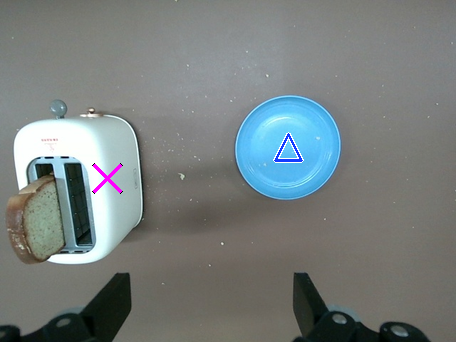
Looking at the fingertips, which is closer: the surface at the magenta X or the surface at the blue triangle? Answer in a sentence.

Pretty sure it's the surface at the magenta X.

